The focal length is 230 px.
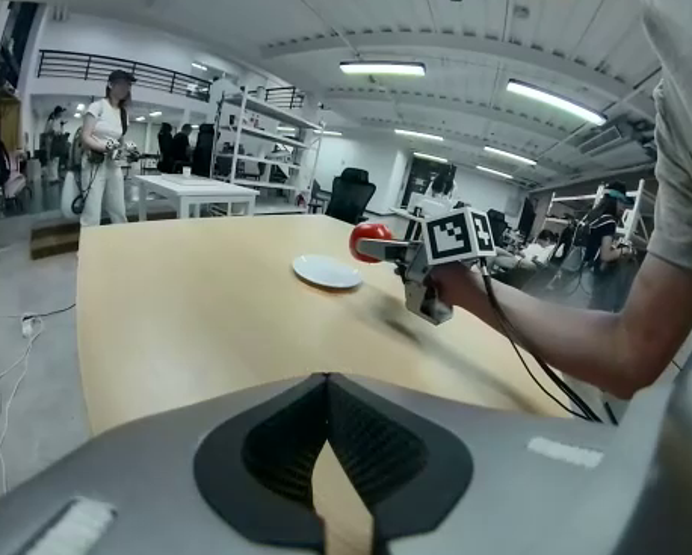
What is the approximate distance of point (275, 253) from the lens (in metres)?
0.523

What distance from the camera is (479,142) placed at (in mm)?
4358

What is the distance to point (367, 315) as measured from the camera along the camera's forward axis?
39.1cm

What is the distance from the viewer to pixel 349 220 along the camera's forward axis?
2451 millimetres

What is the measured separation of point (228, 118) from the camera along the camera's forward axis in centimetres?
251.8

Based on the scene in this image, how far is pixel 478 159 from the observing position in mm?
4894

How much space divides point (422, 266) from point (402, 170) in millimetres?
5708

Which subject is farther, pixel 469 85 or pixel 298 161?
pixel 298 161

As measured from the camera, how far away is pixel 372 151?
198.09 inches

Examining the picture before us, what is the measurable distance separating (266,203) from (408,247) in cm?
398.1

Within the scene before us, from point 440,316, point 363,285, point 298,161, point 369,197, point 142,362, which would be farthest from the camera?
point 298,161

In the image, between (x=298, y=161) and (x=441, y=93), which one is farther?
(x=298, y=161)

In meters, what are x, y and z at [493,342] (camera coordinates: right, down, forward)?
(0.289, 0.128, 0.404)

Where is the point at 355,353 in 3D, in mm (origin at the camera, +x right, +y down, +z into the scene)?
(14, 102, 300)

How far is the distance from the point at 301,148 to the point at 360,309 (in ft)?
14.153

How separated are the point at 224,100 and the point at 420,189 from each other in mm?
4609

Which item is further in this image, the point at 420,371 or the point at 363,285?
the point at 363,285

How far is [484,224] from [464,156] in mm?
6195

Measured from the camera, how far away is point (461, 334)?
405 mm

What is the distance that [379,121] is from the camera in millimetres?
4787

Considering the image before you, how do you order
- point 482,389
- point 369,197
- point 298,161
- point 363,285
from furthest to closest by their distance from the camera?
point 298,161 → point 369,197 → point 363,285 → point 482,389

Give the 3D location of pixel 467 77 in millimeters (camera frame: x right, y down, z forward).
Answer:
(1710, -2637, 2261)

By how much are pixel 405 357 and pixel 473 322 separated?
0.778ft
